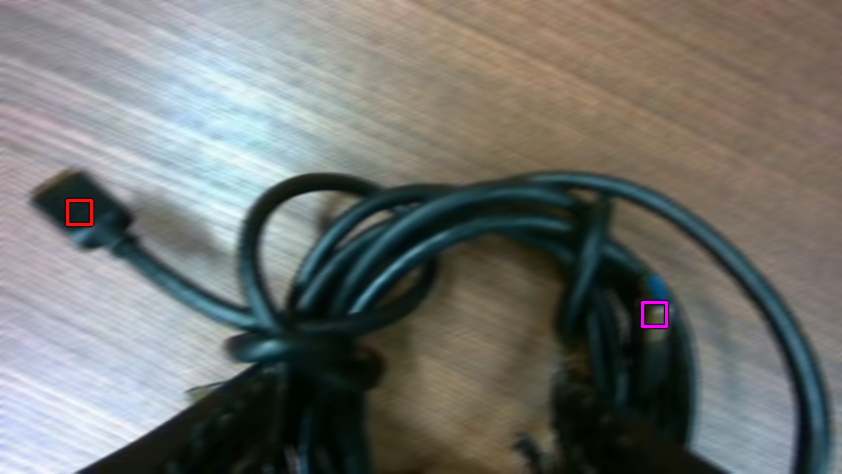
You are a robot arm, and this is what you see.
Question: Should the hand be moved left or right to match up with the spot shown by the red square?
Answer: Left.

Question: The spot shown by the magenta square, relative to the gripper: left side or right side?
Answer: Right.

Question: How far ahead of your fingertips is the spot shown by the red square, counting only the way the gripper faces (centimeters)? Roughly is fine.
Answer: 5 cm.

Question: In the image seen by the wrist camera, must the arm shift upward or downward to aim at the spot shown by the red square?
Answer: Up.

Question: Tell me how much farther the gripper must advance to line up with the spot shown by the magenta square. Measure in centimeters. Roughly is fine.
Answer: 2 cm.

